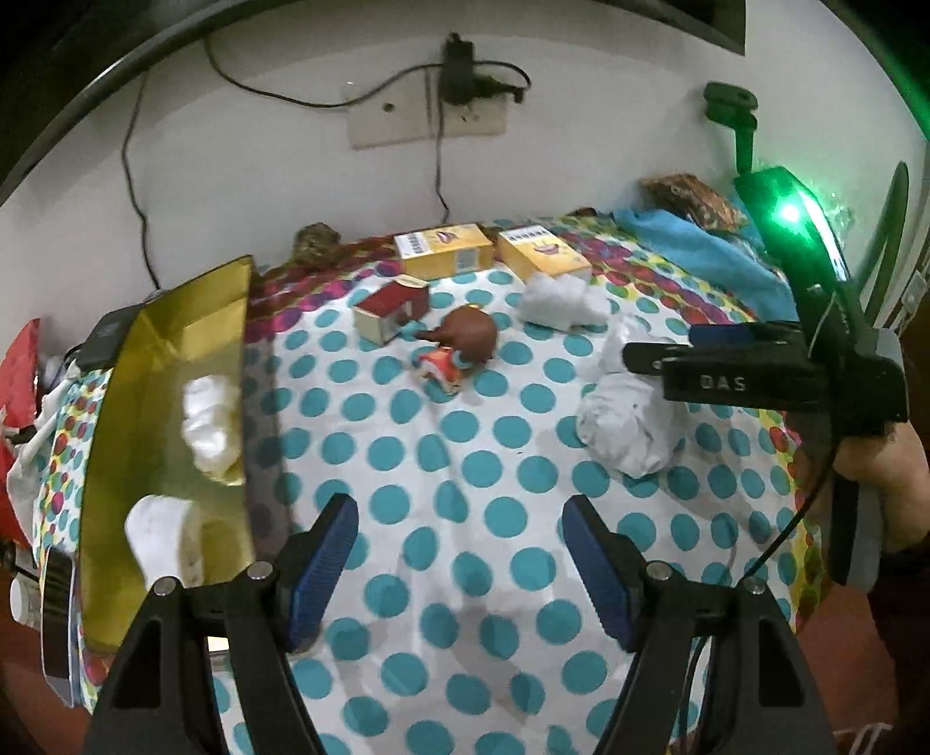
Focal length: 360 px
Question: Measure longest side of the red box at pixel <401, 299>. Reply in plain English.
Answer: Roughly 0.07 m at its longest.

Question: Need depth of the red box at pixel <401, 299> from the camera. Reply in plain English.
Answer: I'd say 0.26 m.

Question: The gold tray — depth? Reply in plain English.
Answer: Maybe 0.29 m.

